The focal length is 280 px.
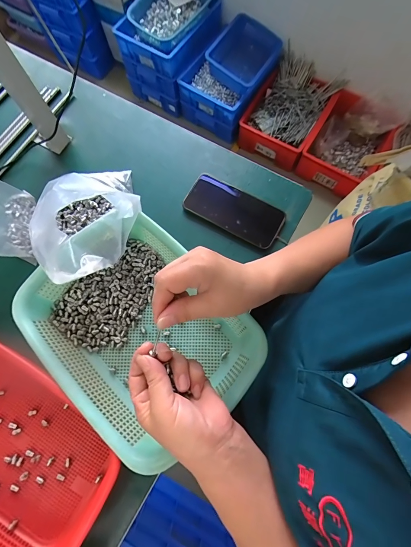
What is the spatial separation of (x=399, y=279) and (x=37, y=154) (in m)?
0.589

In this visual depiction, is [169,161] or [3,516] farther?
[169,161]

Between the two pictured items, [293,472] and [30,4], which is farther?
[30,4]

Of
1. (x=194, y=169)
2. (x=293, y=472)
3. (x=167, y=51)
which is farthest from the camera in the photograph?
(x=167, y=51)

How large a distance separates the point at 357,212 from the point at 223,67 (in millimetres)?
834

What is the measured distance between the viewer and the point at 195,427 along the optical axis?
0.257 meters

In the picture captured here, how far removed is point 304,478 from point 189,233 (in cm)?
36.1

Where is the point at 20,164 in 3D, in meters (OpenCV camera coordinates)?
(-0.330, -0.194, 0.505)

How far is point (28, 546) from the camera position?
13.78 inches

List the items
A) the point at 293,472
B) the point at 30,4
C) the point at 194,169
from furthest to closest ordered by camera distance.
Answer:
the point at 30,4, the point at 194,169, the point at 293,472

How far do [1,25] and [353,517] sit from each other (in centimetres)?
254.8

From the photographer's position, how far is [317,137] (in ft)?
4.140

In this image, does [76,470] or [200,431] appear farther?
[76,470]

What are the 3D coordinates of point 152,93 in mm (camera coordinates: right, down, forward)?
(-284, -967, 1517)

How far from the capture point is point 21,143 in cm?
51.7

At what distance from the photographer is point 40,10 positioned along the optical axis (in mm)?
1405

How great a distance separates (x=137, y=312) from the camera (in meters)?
0.420

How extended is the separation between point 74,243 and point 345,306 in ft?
1.112

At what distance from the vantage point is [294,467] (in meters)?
0.241

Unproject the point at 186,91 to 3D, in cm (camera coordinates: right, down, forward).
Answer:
(-9.1, -86.2, 134.0)

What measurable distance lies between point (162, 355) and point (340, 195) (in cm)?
131.4

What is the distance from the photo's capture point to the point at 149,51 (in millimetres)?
1242

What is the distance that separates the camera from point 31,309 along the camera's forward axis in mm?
376
